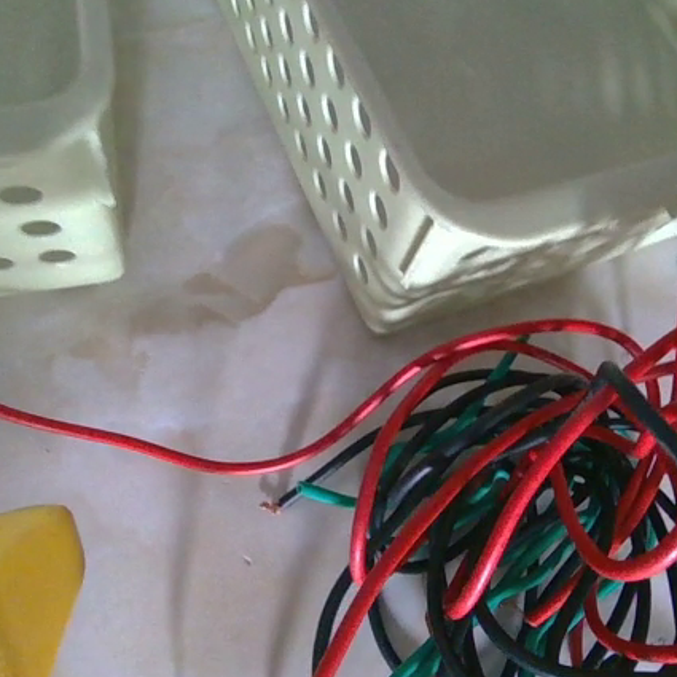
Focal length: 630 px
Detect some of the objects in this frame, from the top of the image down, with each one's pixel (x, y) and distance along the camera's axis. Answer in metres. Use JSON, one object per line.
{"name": "green wire", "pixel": [309, 491], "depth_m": 0.169}
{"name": "black wire", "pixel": [327, 618], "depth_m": 0.157}
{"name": "red wire", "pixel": [575, 637], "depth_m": 0.160}
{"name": "black wire", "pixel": [384, 644], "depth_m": 0.158}

